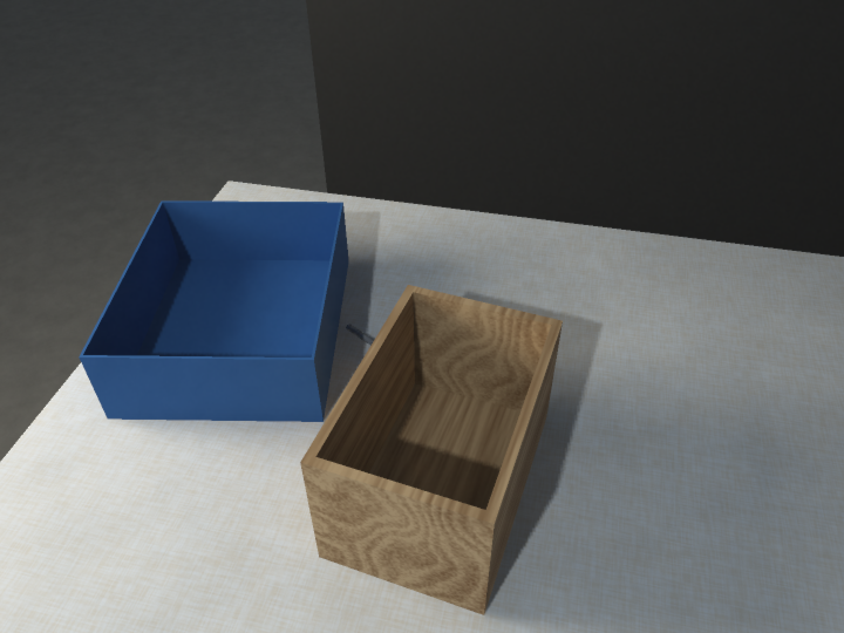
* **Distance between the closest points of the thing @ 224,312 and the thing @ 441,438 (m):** 0.045
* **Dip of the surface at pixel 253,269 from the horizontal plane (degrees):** 0
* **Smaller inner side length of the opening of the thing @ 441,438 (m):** 0.093
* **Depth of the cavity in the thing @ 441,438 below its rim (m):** 0.089
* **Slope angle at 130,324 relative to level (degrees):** 90
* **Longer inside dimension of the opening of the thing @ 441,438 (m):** 0.142
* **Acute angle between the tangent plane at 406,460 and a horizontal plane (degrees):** 0
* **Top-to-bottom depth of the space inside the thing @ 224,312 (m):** 0.062
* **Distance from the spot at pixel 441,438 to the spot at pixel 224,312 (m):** 0.225
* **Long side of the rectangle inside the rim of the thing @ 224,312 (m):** 0.184
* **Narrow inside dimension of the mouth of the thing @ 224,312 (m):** 0.153
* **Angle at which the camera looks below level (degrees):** 42
